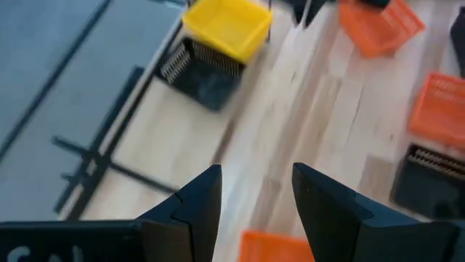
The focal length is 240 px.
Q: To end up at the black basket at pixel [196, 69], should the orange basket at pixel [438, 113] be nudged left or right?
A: Left
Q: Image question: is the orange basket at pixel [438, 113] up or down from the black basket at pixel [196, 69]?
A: Down
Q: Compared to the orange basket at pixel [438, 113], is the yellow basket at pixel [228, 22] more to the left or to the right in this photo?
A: Left
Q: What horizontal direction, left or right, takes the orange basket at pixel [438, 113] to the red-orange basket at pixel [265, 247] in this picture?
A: Left
